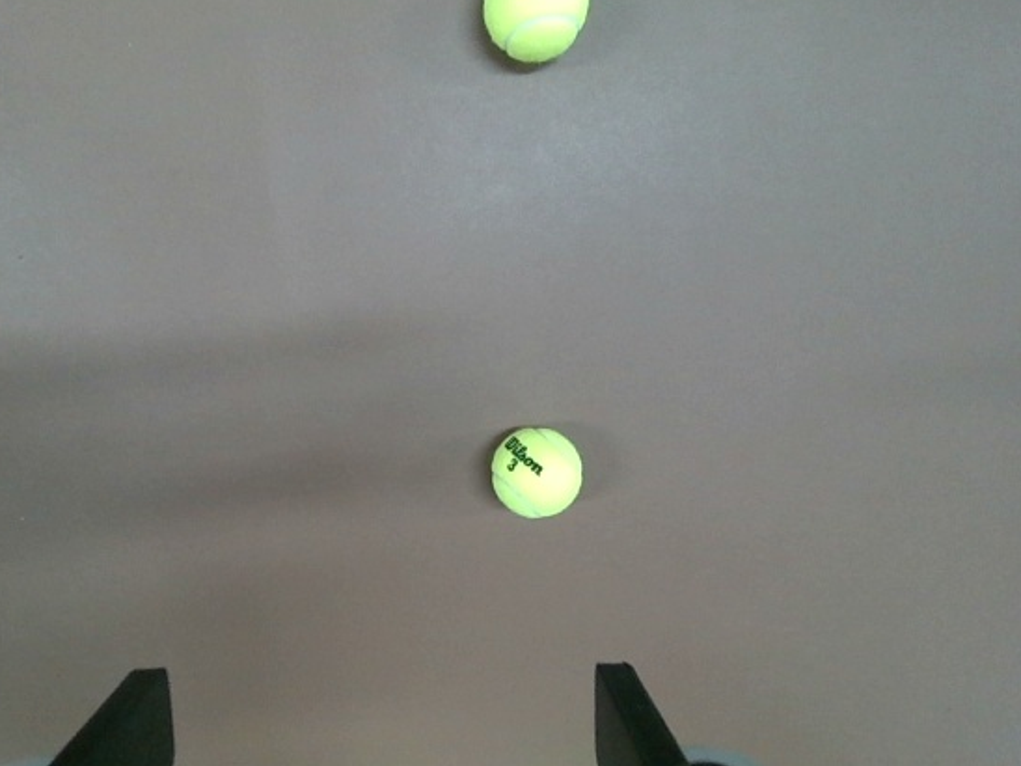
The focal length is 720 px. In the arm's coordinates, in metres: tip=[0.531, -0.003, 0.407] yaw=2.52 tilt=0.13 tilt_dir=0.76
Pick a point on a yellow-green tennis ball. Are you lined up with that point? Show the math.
Yellow-green tennis ball: pixel (535, 459)
Going straight down, the gripper lands at: (423, 366)
Offset right in the image ≈ 0.082 m
Offset up in the image ≈ -0.059 m
Image right, in the arm's axes = (cos(yaw), sin(yaw)) = (cos(2.52), sin(2.52)) = (-0.813, 0.582)
Image up, in the arm's axes = (-sin(yaw), cos(yaw)) = (-0.582, -0.813)
Move = offset right · image right + offset up · image up = 0.082 · (-0.813, 0.582) + (-0.059) · (-0.582, -0.813) = (-0.032, 0.096) m
New position = tip + move = (0.531, -0.003) + (-0.032, 0.096) = (0.499, 0.093) m
Distance to move = √((-0.032)² + 0.096²) = 0.101 m
Lined up (within 0.02 m)? 0.101 ≥ 0.02, so no
